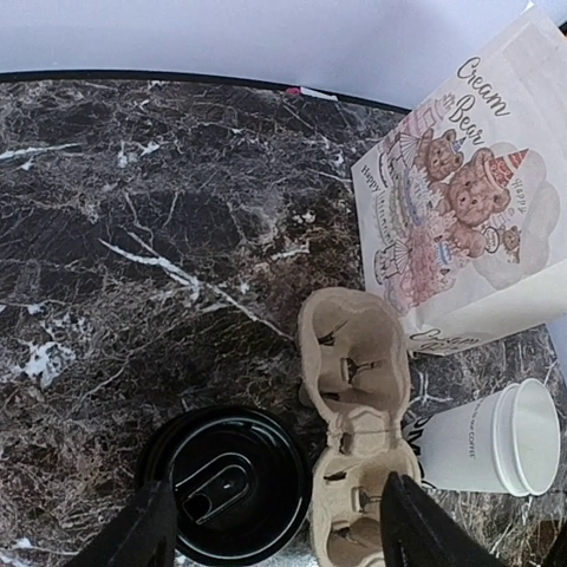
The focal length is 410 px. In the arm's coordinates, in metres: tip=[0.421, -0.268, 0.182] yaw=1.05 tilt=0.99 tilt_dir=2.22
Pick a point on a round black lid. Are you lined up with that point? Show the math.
Round black lid: pixel (221, 484)
Going straight down, the gripper lands at: (139, 479)
Offset right in the picture: about 0.034 m
Offset up in the picture: about 0.000 m
Picture right, in the arm's axes = (cos(yaw), sin(yaw)) = (cos(1.05), sin(1.05)) = (0.498, 0.867)
Picture up, in the arm's axes = (-sin(yaw), cos(yaw)) = (-0.867, 0.498)
Move = offset right * picture right + offset up * picture up = 0.034 * (0.498, 0.867) + 0.000 * (-0.867, 0.498) = (0.017, 0.029) m
Target = tip + move = (0.421, -0.268) + (0.017, 0.029) = (0.438, -0.239) m
Distance to move = sqrt(0.017^2 + 0.029^2) = 0.034 m
Lined up (within 0.02 m)? 0.034 >= 0.02, so no
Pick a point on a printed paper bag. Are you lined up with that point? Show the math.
Printed paper bag: pixel (493, 201)
Going straight down, the gripper lands at: (139, 479)
Offset right in the picture: about 0.190 m
Offset up in the picture: about 0.177 m
Picture right, in the arm's axes = (cos(yaw), sin(yaw)) = (cos(1.05), sin(1.05)) = (0.498, 0.867)
Picture up, in the arm's axes = (-sin(yaw), cos(yaw)) = (-0.867, 0.498)
Move = offset right * picture right + offset up * picture up = 0.190 * (0.498, 0.867) + 0.177 * (-0.867, 0.498) = (-0.059, 0.253) m
Target = tip + move = (0.421, -0.268) + (-0.059, 0.253) = (0.362, -0.015) m
Distance to move = sqrt((-0.059)^2 + 0.253^2) = 0.260 m
Lined up (within 0.02 m)? 0.260 >= 0.02, so no
